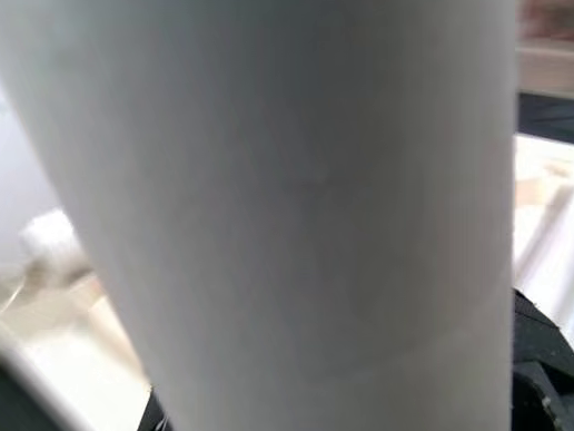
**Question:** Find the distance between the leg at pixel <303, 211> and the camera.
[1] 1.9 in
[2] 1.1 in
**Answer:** [1] 1.9 in

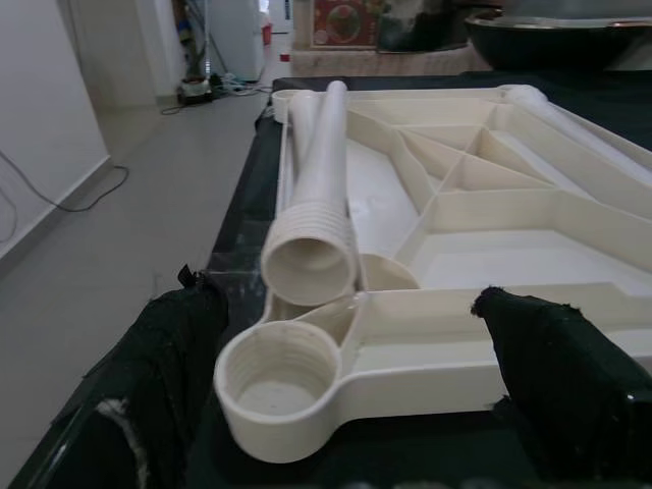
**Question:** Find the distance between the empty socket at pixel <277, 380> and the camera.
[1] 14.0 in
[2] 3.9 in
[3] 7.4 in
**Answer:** [3] 7.4 in

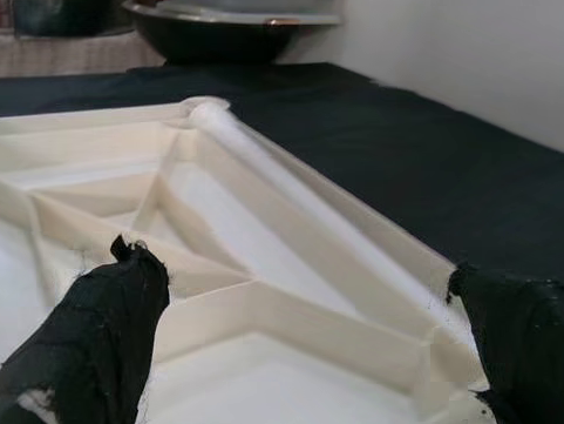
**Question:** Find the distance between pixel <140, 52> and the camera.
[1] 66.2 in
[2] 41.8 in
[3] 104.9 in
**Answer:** [2] 41.8 in

